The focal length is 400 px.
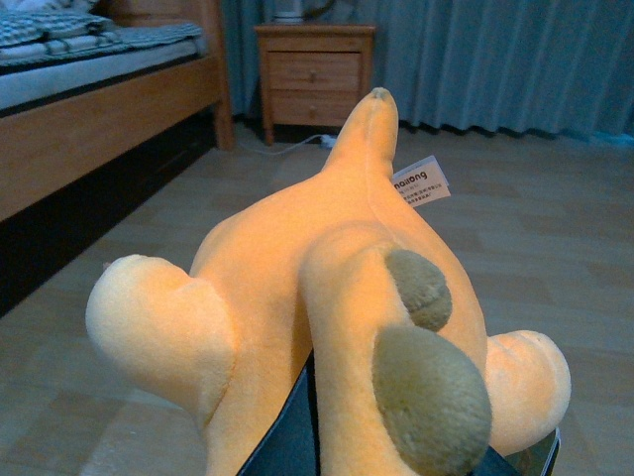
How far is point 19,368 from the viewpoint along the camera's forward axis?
762 mm

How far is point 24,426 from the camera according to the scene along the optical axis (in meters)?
0.659

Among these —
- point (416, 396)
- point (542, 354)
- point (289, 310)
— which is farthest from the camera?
point (542, 354)

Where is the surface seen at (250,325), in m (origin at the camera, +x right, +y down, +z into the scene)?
(-0.019, 0.024, 0.115)

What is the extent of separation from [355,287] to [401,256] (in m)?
0.011

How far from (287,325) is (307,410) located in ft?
0.130

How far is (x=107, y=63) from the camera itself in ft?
3.274

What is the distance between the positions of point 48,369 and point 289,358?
860 mm

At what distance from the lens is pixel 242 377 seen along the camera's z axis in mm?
113

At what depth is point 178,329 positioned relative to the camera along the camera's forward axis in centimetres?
11.5

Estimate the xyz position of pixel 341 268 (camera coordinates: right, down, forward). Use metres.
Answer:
(0.005, 0.005, 0.075)

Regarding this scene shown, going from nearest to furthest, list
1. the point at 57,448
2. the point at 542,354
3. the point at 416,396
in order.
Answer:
the point at 416,396 → the point at 542,354 → the point at 57,448

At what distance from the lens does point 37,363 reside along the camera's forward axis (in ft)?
2.539

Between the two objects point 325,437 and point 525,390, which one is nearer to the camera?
point 325,437

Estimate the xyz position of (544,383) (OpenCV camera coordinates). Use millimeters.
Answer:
(84, 52, 145)

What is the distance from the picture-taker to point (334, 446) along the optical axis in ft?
0.194

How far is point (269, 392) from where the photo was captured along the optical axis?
0.107 metres

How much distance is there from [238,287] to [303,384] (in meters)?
0.053

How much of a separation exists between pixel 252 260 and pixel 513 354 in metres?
0.105

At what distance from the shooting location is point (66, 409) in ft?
2.233

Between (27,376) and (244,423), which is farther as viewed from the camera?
(27,376)

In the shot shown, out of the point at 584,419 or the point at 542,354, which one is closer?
the point at 542,354

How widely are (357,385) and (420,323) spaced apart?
0.055 ft
